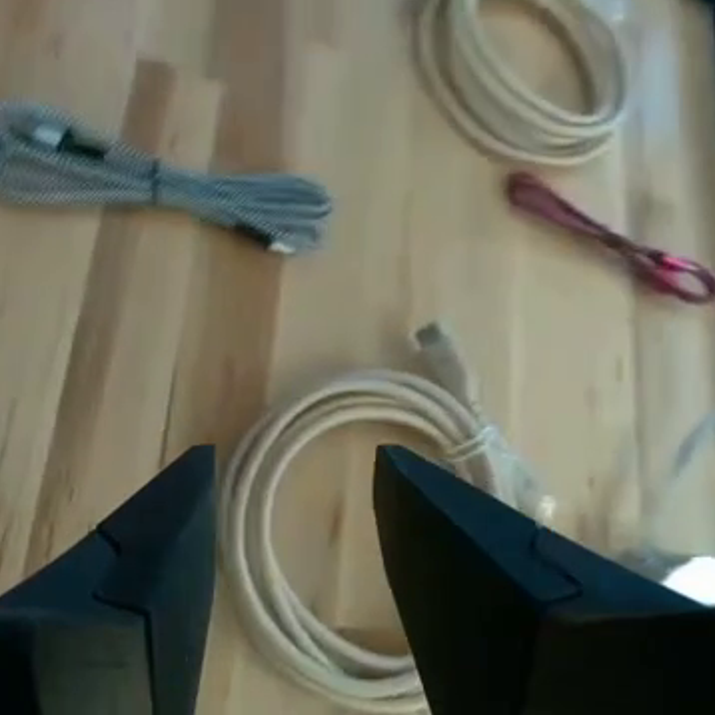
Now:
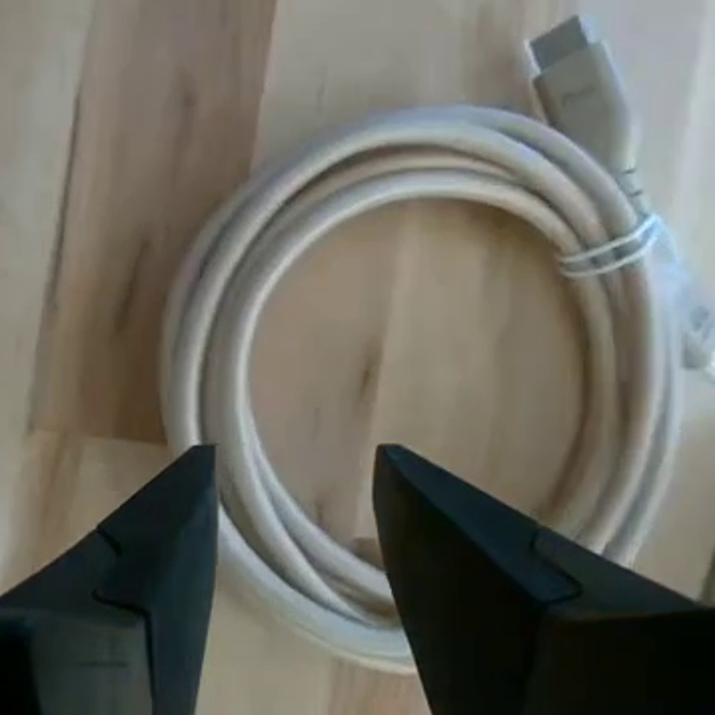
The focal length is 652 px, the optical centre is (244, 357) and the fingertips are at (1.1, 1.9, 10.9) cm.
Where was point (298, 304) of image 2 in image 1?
[295, 482]
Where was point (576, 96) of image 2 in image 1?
[442, 362]
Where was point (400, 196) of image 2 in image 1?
[348, 420]
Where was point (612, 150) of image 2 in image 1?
[462, 391]
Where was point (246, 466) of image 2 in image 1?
[271, 579]
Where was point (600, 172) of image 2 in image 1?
[456, 403]
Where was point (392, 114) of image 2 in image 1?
[341, 375]
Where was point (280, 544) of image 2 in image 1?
[293, 624]
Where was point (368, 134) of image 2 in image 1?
[329, 386]
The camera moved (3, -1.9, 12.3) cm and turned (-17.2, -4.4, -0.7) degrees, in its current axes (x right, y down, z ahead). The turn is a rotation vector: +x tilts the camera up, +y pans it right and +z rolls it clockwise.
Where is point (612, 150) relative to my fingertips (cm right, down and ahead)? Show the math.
Same point in image 1: (462, 391)
Lens distortion: small
Without the rotation = (462, 391) rotated by (17.2, 4.4, 0.7) degrees = (528, 193)
Shift in x = 528 - 612 = -84 px
Pixels from centre = 528 - 244 = 284 px
Depth = (focal length * move right - pixels from centre * move ahead) / shift = (652 * 3 - 284 * 12.3) / (-84) = (1956 - 3493.2) / (-84) = -1537.2 / (-84) = 18.3 cm
Right of the camera = (x - centre x) * depth / focal length = (612 - 244) * 18.3 / 652 = 10.3 cm
Down from the camera = (y - centre y) * depth / focal length = (150 - 357) * 18.3 / 652 = -5.8 cm
From the fingertips = (right, down, depth) - fingertips = (10.3, -5.8, 18.3) - (1.1, 1.9, 10.9) = (9.2, -7.7, 7.4) cm
Between the fingers? no
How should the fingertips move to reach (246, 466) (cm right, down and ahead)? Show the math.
Same point in image 1: (271, 579)
Lens distortion: small
Without the rotation = (271, 579) rotated by (17.2, 4.4, 0.7) degrees = (318, 376)
Shift in y = 376 - 466 = -90 px
Pixels from centre = 376 - 357 = 19 px
Depth = (focal length * move down - pixels from centre * move ahead) / shift = (652 * (-1.9) - 19 * 12.3) / (-90) = (-1238.8 - 233.7) / (-90) = -1472.5 / (-90) = 16.4 cm
Right of the camera = (x - centre x) * depth / focal length = (246 - 244) * 16.4 / 652 = 0.1 cm
Down from the camera = (y - centre y) * depth / focal length = (466 - 357) * 16.4 / 652 = 2.7 cm
From the fingertips = (right, down, depth) - fingertips = (0.1, 2.7, 16.4) - (1.1, 1.9, 10.9) = (-1.0, 0.8, 5.5) cm
Between the fingers? no
